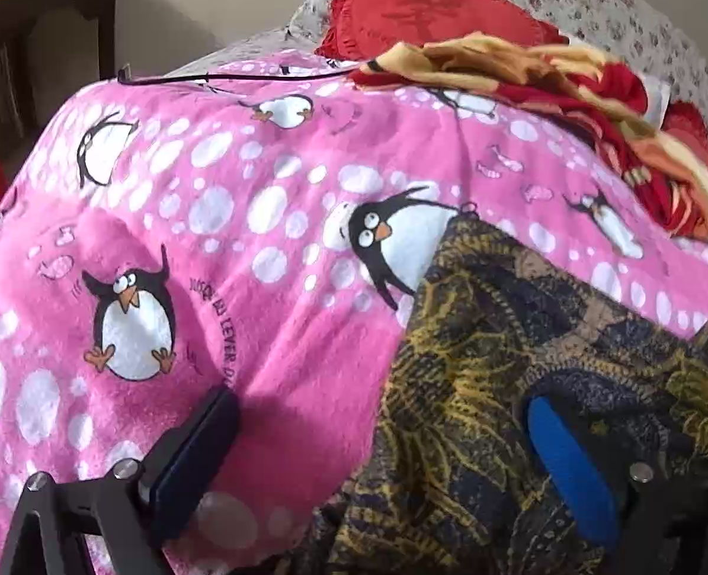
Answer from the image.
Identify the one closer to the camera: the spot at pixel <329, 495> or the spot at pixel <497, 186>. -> the spot at pixel <329, 495>
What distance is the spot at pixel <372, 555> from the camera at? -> about 7.6 cm
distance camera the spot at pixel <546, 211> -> about 15.0 cm
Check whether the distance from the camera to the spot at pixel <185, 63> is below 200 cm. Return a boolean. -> true
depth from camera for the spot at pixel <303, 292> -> about 13.2 cm
